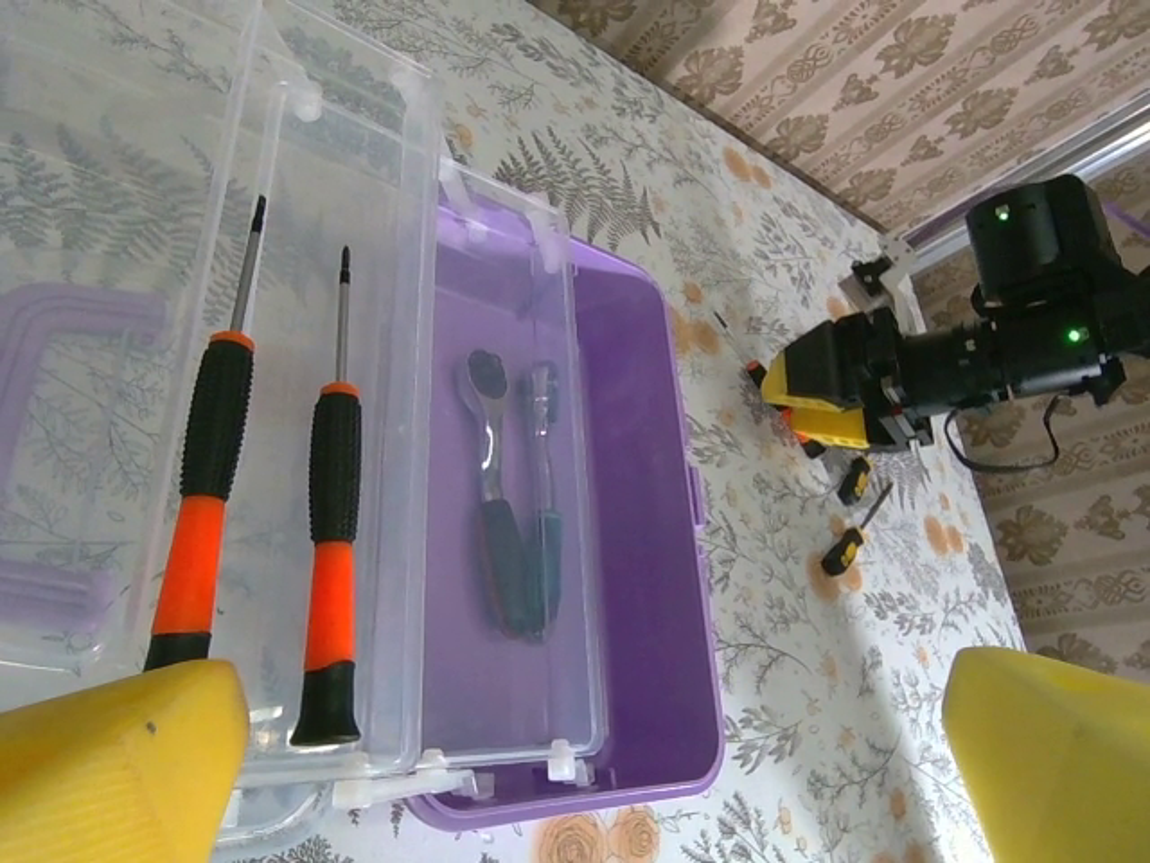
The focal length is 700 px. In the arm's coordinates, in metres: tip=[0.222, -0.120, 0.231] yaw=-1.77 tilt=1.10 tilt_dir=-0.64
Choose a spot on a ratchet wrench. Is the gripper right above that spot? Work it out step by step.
Ratchet wrench: at (489, 475)
Going straight down, the gripper lands at: (329, 738)
Offset right in the image ≈ 0.104 m
Offset up in the image ≈ 0.135 m
Image right, in the arm's axes = (cos(yaw), sin(yaw)) = (cos(-1.77), sin(-1.77)) = (-0.198, -0.980)
Image up, in the arm's axes = (-sin(yaw), cos(yaw)) = (0.980, -0.198)
Move = offset right × image right + offset up × image up = 0.104 × (-0.198, -0.980) + 0.135 × (0.980, -0.198) = (0.112, -0.129) m
New position = tip + move = (0.222, -0.120) + (0.112, -0.129) = (0.334, -0.249) m
Length of the move = √(0.112² + (-0.129)²) = 0.171 m
Lined up (within 0.02 m)? 0.171 ≥ 0.02, so no
